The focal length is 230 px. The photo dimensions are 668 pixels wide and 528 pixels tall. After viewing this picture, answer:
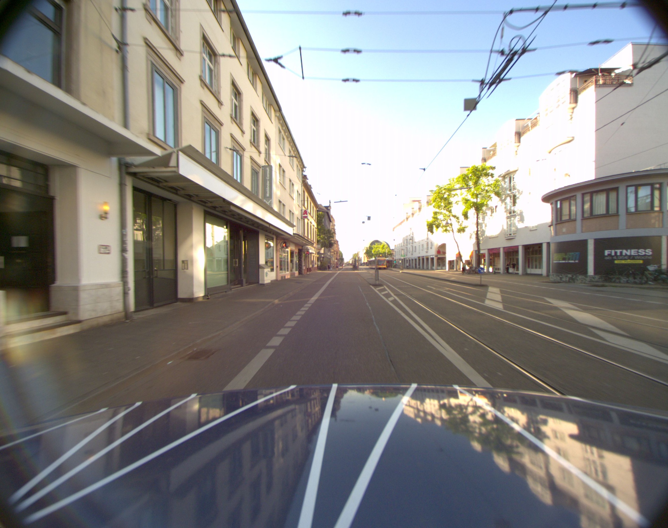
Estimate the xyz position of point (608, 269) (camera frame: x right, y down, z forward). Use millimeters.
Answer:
(16945, 147, 14555)

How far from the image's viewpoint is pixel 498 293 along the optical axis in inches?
834

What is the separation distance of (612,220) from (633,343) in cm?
1278

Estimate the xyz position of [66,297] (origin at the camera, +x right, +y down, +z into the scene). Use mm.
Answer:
(-5368, 609, 4692)

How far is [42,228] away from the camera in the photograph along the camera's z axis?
468cm

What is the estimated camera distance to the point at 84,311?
4.91 m

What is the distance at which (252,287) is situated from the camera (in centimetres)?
1425

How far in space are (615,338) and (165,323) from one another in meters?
13.4

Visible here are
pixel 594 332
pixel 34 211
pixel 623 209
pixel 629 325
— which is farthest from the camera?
pixel 623 209

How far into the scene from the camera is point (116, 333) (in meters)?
5.36

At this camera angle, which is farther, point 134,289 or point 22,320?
point 134,289

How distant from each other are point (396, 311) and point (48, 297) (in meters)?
11.0

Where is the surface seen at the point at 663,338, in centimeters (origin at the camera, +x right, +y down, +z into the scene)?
(1031, 226, 737)

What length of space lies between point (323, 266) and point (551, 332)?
4919 cm

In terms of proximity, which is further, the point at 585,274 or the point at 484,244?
the point at 484,244

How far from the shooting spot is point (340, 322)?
8959 millimetres

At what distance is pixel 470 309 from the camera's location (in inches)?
466

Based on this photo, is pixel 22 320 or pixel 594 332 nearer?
pixel 22 320

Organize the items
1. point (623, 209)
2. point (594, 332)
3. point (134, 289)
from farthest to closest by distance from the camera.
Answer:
point (623, 209)
point (594, 332)
point (134, 289)

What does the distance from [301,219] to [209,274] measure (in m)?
19.9

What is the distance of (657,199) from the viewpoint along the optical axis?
13.6 meters

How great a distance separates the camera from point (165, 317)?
6.92 m

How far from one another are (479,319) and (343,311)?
5695mm
